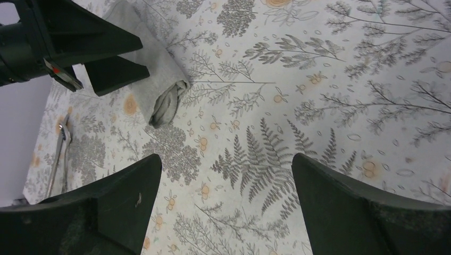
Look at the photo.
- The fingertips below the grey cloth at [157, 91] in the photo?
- Yes.
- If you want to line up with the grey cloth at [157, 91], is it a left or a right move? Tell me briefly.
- Left!
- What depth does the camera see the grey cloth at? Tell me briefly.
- Depth: 0.320 m.
